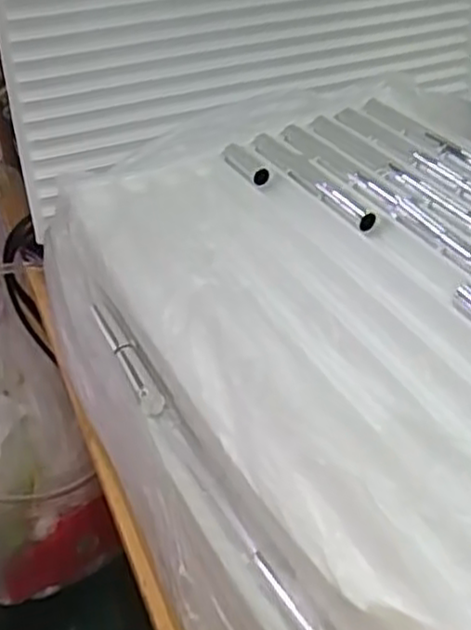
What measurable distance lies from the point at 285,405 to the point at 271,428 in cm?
1.3

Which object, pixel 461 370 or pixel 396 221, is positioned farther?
pixel 396 221

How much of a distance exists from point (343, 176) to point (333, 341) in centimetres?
18.1

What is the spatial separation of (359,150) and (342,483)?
13.06 inches

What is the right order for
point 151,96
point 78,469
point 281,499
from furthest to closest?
point 78,469 > point 151,96 > point 281,499

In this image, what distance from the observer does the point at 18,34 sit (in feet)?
1.878

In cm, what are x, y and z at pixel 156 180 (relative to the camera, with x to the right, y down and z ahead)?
(-6.3, -10.8, 58.3)

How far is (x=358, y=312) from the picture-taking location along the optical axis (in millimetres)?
460

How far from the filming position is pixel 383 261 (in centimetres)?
49.4

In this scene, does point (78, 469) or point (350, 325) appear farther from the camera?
point (78, 469)

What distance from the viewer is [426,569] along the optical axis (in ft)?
1.009

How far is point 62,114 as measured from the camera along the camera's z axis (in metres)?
0.630

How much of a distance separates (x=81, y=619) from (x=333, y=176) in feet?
2.815

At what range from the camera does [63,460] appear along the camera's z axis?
0.892 m

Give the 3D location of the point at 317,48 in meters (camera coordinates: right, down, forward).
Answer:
(0.081, -0.261, 0.702)

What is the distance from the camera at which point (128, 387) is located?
0.455 m

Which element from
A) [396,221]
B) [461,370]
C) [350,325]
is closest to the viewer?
[461,370]

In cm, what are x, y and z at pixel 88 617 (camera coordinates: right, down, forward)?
(-21.9, 44.7, 114.7)

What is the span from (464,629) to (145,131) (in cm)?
49.9

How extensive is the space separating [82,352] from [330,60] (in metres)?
0.395

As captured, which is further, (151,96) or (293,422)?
(151,96)

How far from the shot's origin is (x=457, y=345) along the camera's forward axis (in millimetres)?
422

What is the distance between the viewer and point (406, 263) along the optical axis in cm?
49.0
